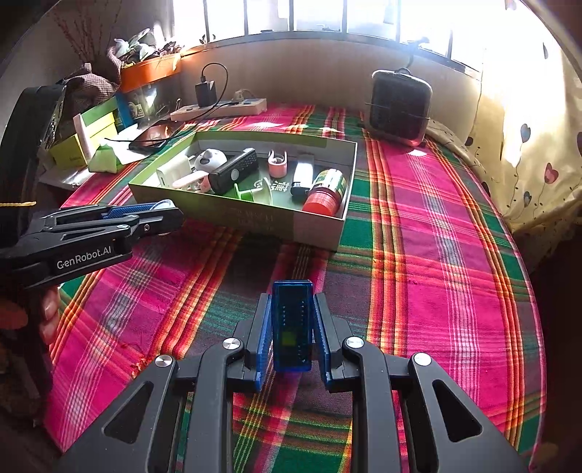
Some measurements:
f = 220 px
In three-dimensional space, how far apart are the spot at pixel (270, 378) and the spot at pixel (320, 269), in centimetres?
8.9
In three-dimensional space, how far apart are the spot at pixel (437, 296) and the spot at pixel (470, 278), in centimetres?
5.2
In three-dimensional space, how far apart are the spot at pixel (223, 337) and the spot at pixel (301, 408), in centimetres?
6.8
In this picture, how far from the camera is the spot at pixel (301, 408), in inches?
4.1
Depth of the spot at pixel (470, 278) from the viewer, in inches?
6.2
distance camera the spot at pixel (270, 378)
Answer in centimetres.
11.8
